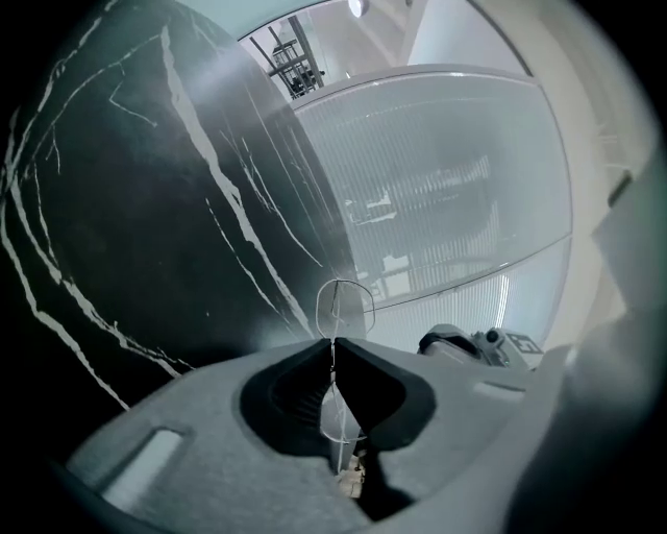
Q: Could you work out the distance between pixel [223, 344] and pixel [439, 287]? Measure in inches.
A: 35.2 in
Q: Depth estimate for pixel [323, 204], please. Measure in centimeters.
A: 39.8 cm
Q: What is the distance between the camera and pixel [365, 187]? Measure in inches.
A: 25.2 in
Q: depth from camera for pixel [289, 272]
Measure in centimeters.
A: 15.9 cm
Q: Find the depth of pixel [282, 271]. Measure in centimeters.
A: 14.9 cm
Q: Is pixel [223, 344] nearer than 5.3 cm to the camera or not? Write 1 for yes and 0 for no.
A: 0
